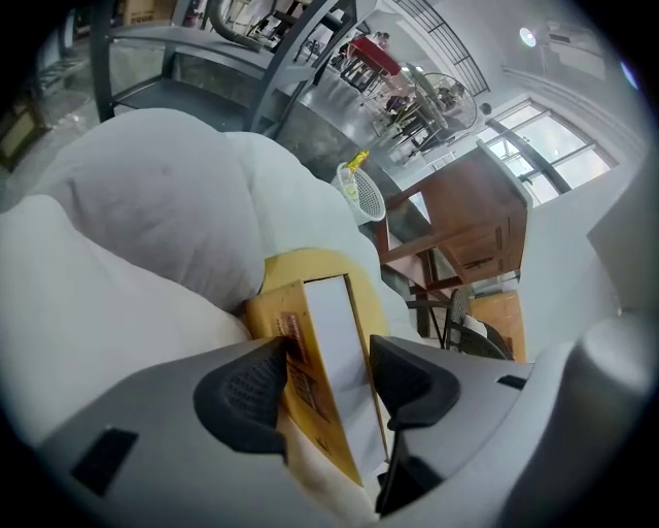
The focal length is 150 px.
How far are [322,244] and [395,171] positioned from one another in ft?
2.759

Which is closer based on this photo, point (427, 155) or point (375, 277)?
point (375, 277)

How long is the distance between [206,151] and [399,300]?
0.666 meters

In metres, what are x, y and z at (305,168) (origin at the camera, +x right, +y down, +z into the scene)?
(-0.058, -0.239, 0.365)

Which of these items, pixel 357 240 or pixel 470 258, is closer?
pixel 357 240

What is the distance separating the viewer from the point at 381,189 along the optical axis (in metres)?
0.809

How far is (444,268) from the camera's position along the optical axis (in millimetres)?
1146

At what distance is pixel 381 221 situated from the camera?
2.810 feet

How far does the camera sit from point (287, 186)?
0.305 meters

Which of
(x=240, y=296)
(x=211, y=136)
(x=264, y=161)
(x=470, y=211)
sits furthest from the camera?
(x=470, y=211)

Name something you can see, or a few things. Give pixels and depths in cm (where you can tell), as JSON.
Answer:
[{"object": "wooden table", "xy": [464, 216], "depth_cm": 47.0}, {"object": "white egg-shaped cushion", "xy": [134, 206]}, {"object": "book", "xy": [326, 356]}]

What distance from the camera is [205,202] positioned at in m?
0.129

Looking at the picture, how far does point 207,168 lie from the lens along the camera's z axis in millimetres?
129

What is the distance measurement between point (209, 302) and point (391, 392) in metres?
0.180

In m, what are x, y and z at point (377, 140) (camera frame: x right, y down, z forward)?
(0.352, -0.858, 0.919)

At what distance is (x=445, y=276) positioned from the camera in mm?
1094

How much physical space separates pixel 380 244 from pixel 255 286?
684 millimetres

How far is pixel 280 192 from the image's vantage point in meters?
0.294
